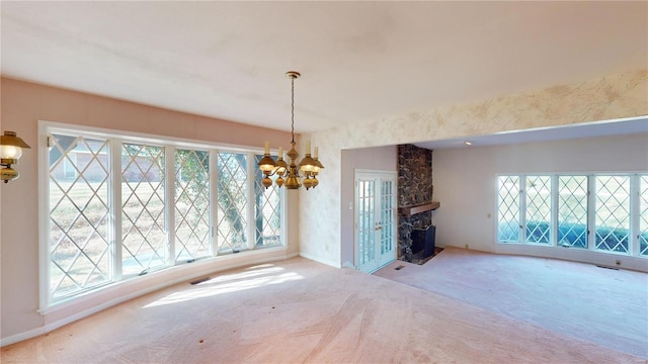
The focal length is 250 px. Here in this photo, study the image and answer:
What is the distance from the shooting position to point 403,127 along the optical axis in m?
3.64

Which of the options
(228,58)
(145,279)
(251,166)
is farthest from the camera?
(251,166)

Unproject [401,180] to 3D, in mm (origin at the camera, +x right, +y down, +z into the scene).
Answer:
(1950, -38, 6293)

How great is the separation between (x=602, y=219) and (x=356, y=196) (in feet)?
18.4

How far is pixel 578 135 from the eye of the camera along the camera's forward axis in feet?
17.5

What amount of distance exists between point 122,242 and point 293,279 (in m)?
2.36

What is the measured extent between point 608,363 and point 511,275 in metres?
2.94

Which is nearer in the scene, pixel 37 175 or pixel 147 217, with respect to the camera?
pixel 37 175

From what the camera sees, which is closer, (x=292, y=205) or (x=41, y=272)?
(x=41, y=272)

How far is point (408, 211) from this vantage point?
602cm

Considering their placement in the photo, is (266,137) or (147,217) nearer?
(147,217)

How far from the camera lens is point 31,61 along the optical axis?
2.07m

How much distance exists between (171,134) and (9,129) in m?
1.43

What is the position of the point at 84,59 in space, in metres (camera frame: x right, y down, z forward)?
(-1.95, -1.00, 2.04)

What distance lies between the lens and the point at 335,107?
10.9 feet

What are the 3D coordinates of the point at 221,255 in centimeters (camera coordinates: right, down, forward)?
(-173, 124, 421)

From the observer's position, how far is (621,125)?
4340mm

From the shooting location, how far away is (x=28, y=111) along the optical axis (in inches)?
99.0

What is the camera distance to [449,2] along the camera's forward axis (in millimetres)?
1368

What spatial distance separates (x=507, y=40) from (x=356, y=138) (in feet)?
8.55

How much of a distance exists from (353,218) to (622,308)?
4033 millimetres

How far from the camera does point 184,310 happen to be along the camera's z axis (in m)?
2.98

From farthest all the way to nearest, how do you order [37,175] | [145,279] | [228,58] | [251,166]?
[251,166]
[145,279]
[37,175]
[228,58]
